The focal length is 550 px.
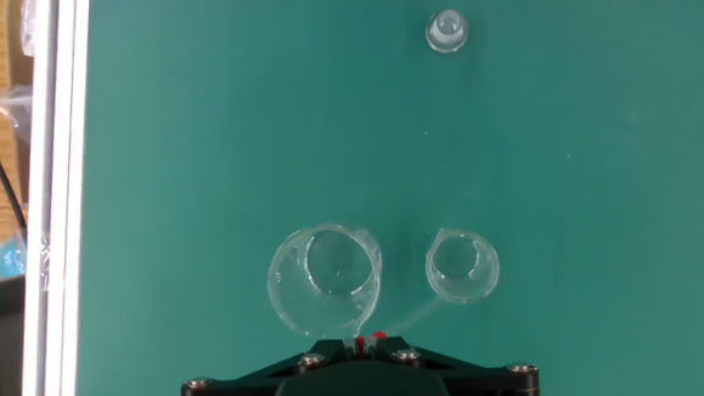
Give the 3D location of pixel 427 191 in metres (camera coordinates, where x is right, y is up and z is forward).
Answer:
(0.071, 0.006, 0.517)

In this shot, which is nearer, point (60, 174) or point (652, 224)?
point (652, 224)

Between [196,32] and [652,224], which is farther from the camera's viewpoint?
[196,32]

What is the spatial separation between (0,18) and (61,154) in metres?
1.120

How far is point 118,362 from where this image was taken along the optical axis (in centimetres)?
55.6

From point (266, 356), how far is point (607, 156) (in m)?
0.373

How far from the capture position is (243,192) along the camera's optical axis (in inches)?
21.12

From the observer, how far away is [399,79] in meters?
0.517

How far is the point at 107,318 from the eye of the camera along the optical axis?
0.555 m

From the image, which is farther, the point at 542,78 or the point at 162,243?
the point at 162,243

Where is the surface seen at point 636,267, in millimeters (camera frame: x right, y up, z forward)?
(260, -64, 498)

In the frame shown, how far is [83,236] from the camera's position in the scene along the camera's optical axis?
0.556m

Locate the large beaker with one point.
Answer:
(326, 277)

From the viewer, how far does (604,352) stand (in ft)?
1.648

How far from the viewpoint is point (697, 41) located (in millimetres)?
488

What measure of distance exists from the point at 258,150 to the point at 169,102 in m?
0.099

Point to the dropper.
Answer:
[376, 337]

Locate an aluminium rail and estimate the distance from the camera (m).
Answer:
(63, 162), 0.556 m

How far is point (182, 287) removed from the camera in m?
0.546

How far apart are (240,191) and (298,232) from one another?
2.75 inches

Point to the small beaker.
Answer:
(462,267)
